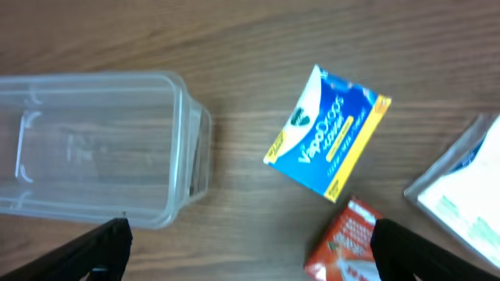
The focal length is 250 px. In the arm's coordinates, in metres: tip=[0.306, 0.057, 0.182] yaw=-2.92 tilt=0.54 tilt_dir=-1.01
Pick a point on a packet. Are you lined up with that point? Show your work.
Packet: pixel (315, 151)
Spot straight below the gripper: (282, 183)
Offset right in the picture ≈ 0.034 m
Offset up in the picture ≈ 0.034 m
Picture right, in the arm's axes = (cos(yaw), sin(yaw)) = (cos(-2.92), sin(-2.92)) = (-0.976, -0.220)
Picture up, in the arm's axes = (-sin(yaw), cos(yaw)) = (0.220, -0.976)
Move = offset right × picture right + offset up × picture up = 0.034 × (-0.976, -0.220) + 0.034 × (0.220, -0.976) = (-0.026, -0.041) m
Goal = tip + move = (0.306, 0.057) + (-0.026, -0.041) = (0.280, 0.016) m
Distance to move = √((-0.026)² + (-0.041)²) = 0.049 m
Lined up (within 0.02 m)? 0.049 ≥ 0.02, so no
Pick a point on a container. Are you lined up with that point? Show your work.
Container: pixel (106, 132)
Spot straight below the gripper: (282, 183)
Offset right in the picture ≈ -0.236 m
Offset up in the picture ≈ 0.062 m
Picture right, in the arm's axes = (cos(yaw), sin(yaw)) = (cos(-2.92), sin(-2.92)) = (-0.976, -0.220)
Picture up, in the arm's axes = (-sin(yaw), cos(yaw)) = (0.220, -0.976)
Move = offset right × picture right + offset up × picture up = -0.236 × (-0.976, -0.220) + 0.062 × (0.220, -0.976) = (0.244, -0.009) m
Goal = tip + move = (0.306, 0.057) + (0.244, -0.009) = (0.550, 0.048) m
Distance to move = √(0.244² + (-0.009)²) = 0.244 m
Lined up (within 0.02 m)? 0.244 ≥ 0.02, so no
